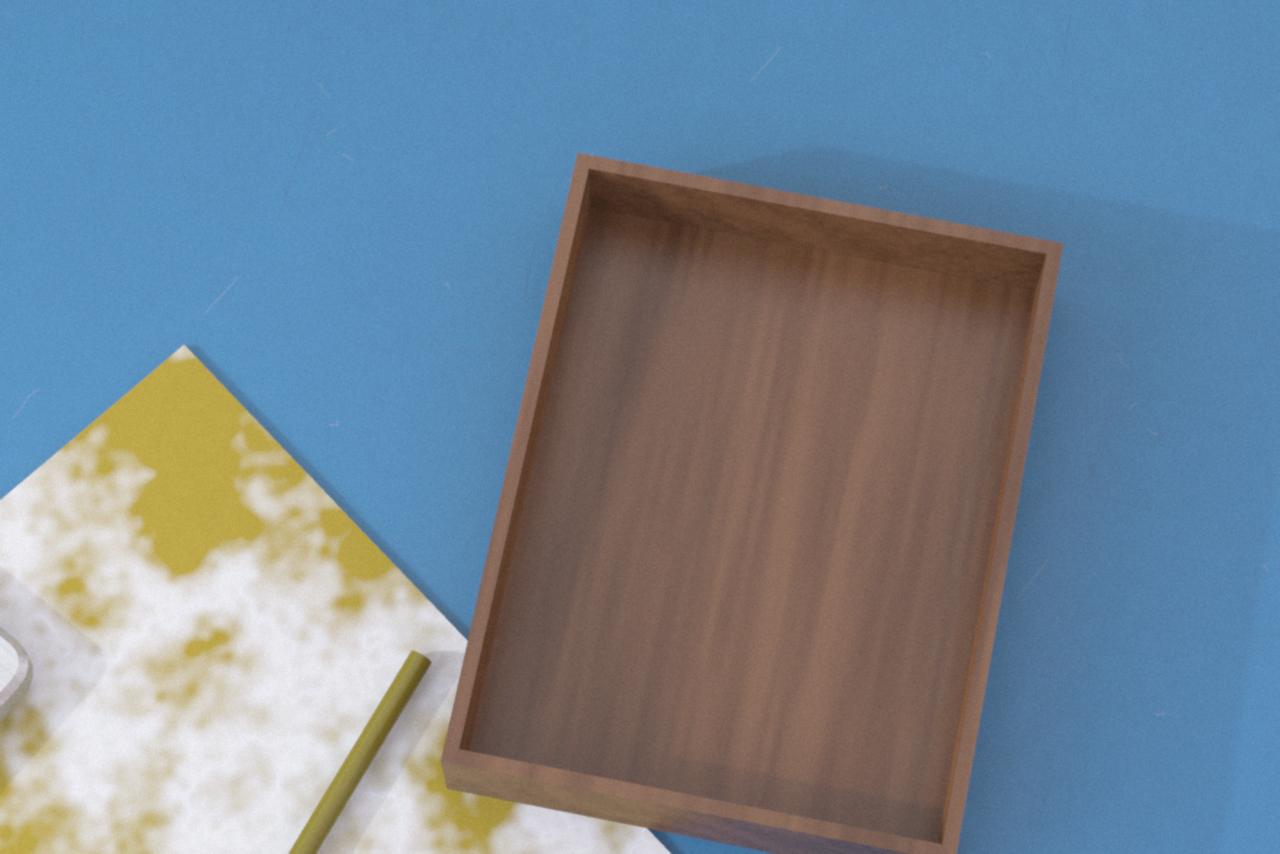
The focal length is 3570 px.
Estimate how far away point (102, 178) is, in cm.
93.6
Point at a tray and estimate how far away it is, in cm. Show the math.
Pixel: (755, 517)
Edge pixels: (693, 837), (812, 196)
Span in the image = √((812 − 693)² + (837 − 196)²) = 652 px
Physical span ≈ 16.4 cm
Distance from the camera = focal length × physical span / span in the image = 3570 × 16.4 / 652 = 89.8 cm
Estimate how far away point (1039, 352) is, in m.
0.887
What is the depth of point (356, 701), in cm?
88.8
